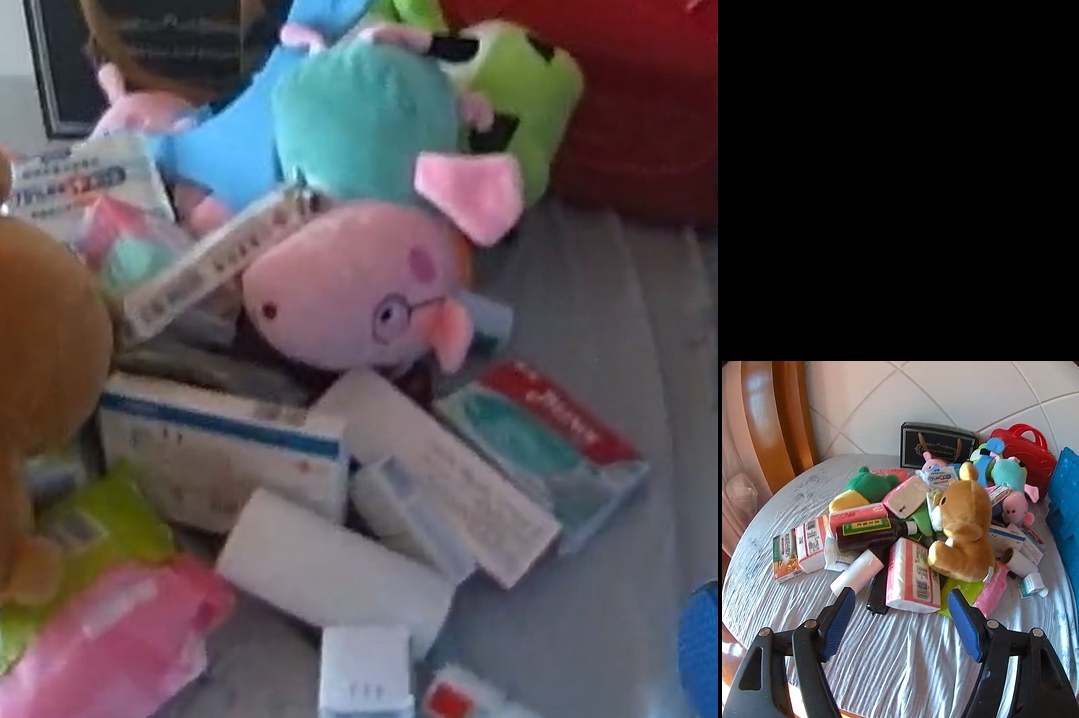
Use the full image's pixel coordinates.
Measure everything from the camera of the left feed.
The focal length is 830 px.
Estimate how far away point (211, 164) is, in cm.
48.6
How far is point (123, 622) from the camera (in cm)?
30.7
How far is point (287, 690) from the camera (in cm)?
33.6
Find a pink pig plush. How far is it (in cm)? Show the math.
Location: (356, 287)
Edge pixels: (359, 202), (359, 371)
Apparent size = 371 - 202 = 169 px
True size ≈ 7.8 cm
Depth = focal length * true size / apparent size = 830 * 7.8 / 169 = 38.3 cm
